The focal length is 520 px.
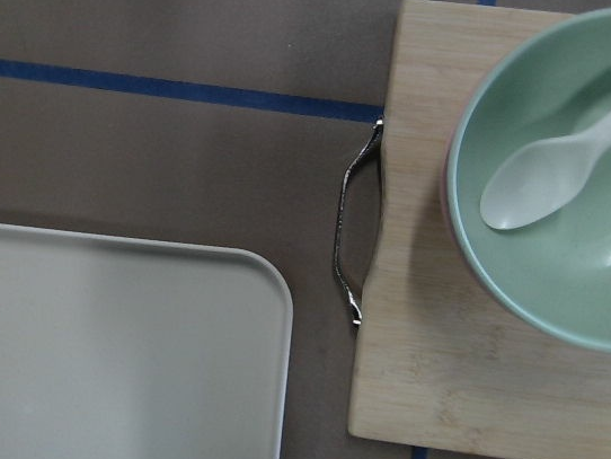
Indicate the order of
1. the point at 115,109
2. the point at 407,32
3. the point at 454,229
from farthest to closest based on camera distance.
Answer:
the point at 115,109
the point at 407,32
the point at 454,229

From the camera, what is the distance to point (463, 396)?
28.4 cm

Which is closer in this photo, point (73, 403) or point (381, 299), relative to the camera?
point (381, 299)

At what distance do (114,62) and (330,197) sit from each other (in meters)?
0.147

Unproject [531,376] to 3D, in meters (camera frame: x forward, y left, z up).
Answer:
(0.282, -0.121, -0.078)

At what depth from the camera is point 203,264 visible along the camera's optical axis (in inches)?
11.77

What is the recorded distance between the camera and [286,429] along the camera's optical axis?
0.303 meters

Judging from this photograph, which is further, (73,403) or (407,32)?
(73,403)

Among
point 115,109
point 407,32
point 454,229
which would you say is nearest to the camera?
point 454,229

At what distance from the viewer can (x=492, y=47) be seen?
276 mm

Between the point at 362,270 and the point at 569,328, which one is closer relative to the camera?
the point at 569,328

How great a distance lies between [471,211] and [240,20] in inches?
6.51

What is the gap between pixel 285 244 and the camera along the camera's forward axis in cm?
29.8

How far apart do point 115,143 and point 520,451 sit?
0.283 metres

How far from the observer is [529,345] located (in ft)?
0.924

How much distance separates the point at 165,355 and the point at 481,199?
0.637 ft

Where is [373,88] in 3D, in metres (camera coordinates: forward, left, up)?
(0.293, -0.038, 0.079)

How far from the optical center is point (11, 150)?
302 millimetres

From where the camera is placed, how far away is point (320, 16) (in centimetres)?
29.2

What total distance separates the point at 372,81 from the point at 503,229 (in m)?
0.108

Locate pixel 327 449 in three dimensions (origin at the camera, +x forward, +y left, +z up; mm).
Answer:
(302, -13, -127)

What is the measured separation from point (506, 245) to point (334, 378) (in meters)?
0.121

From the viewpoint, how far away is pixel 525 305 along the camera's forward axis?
222 mm
